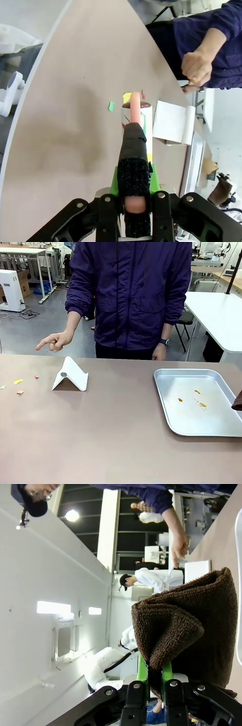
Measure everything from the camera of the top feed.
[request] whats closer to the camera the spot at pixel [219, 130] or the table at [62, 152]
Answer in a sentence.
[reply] The table at [62, 152] is in front.
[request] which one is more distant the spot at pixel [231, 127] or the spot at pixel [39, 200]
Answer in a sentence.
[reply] The spot at pixel [231, 127] is further away.
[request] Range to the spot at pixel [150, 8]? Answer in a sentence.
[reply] The spot at pixel [150, 8] sits about 2.48 metres away.
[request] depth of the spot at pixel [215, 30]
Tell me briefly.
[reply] Around 0.48 metres.
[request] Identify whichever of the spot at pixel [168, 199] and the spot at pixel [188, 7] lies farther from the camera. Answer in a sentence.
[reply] I think the spot at pixel [188, 7].
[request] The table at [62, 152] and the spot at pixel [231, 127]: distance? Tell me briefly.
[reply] Roughly 4.35 metres in a straight line.
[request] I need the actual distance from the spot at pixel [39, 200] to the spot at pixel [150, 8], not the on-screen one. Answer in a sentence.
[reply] My estimate is 3.00 metres.
